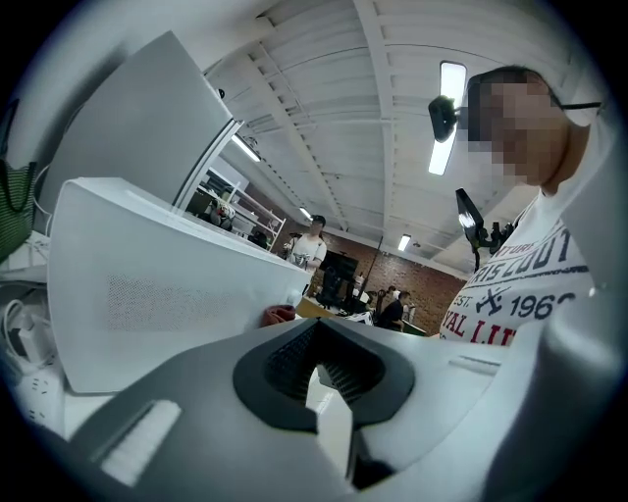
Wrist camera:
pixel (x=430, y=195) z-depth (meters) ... 2.2
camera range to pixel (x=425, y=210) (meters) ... 2.6
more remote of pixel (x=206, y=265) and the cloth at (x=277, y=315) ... cloth at (x=277, y=315)
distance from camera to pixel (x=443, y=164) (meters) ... 1.2
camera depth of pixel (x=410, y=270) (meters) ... 4.3
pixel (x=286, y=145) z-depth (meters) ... 2.6
